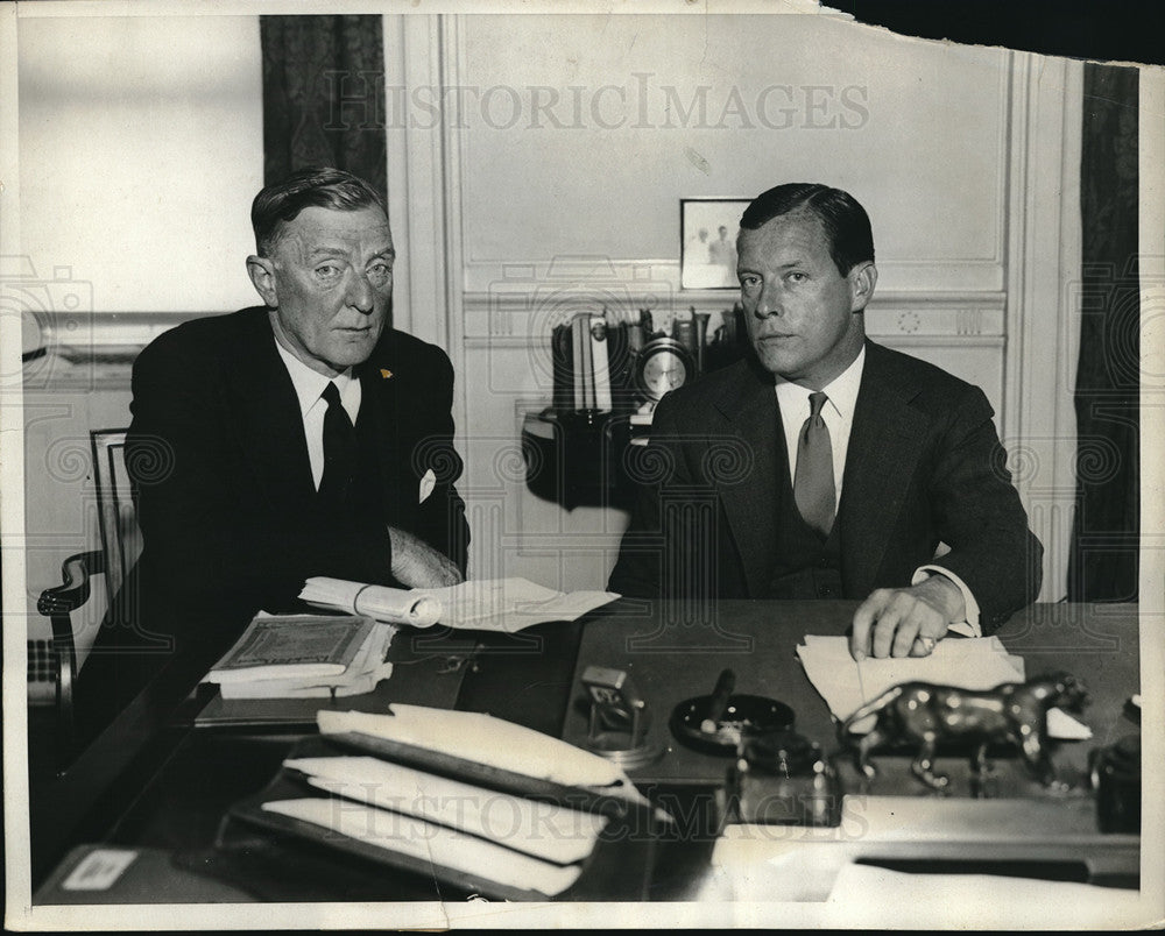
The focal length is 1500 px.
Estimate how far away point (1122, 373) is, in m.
1.913
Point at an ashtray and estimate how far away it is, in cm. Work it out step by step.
Position in the image: (728, 722)
Edges: (671, 729), (792, 714)
Apparent span = sqrt((792 - 671)^2 + (729 - 714)^2) = 122 px
True span ≈ 13.3 cm
Depth = focal length * true span / apparent span = 1500 * 13.3 / 122 = 163.5 cm
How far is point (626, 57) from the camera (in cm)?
186.4
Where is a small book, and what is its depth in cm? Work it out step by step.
Position in the image: (292, 647)
Edges: (207, 673), (371, 630)
Apparent span = sqrt((371 - 207)^2 + (673 - 630)^2) = 170 px
True span ≈ 19.6 cm
Depth = focal length * true span / apparent span = 1500 * 19.6 / 170 = 172.9 cm
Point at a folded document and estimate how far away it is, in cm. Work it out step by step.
Position in the image: (458, 603)
Edges: (299, 596), (614, 598)
Apparent span = sqrt((614 - 299)^2 + (598 - 596)^2) = 315 px
True span ≈ 39.8 cm
Depth = focal length * true span / apparent span = 1500 * 39.8 / 315 = 189.5 cm
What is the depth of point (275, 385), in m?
2.052
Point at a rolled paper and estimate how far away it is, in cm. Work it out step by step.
Position in the image: (373, 601)
Edges: (303, 588), (443, 612)
Apparent span = sqrt((443 - 303)^2 + (612 - 588)^2) = 142 px
True span ≈ 17.7 cm
Depth = focal length * true span / apparent span = 1500 * 17.7 / 142 = 187.0 cm
